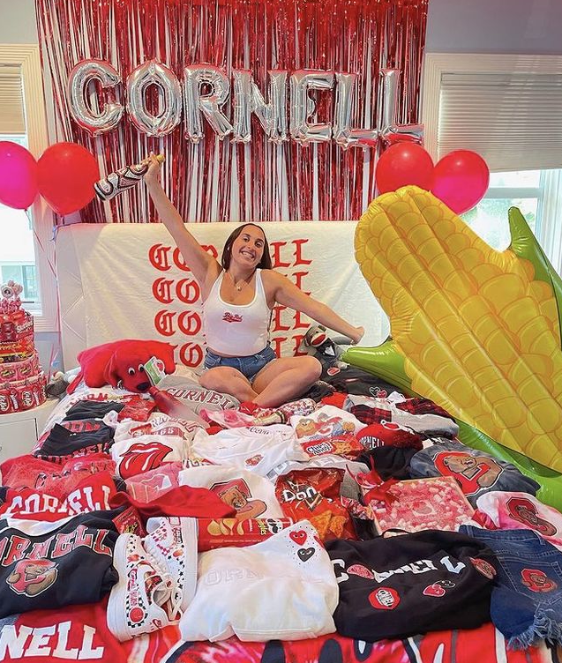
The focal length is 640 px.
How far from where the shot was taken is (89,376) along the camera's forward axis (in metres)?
2.70

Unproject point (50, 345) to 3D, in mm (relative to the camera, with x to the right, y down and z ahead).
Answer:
(-1220, 73, 3372)

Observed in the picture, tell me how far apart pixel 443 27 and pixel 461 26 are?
104 millimetres

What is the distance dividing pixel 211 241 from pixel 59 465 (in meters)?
1.67

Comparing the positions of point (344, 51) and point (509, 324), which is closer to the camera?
point (509, 324)

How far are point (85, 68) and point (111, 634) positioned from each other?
2.68m

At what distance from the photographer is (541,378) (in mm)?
2250

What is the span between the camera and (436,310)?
2434mm

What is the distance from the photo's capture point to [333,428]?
2048 millimetres

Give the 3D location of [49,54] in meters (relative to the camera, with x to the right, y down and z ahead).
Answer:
(-1.11, -1.33, 3.06)

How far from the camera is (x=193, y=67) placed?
10.2 feet

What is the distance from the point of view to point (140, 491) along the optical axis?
5.21 feet

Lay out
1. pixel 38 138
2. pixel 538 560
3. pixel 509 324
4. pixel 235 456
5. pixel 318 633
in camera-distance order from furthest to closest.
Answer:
pixel 38 138
pixel 509 324
pixel 235 456
pixel 538 560
pixel 318 633

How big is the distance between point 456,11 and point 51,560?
3.28 metres

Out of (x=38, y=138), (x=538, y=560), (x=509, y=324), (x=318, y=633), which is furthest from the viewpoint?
(x=38, y=138)

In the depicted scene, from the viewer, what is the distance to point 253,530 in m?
1.41

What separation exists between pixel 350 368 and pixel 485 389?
0.68 m

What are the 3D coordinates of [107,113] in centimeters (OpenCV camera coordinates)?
(-84, -106, 309)

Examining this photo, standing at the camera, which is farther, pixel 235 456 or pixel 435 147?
pixel 435 147

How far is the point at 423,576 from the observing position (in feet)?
4.17

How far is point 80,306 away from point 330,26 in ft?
6.23

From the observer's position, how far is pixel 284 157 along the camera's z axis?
3.36 metres

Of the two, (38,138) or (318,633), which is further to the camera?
(38,138)
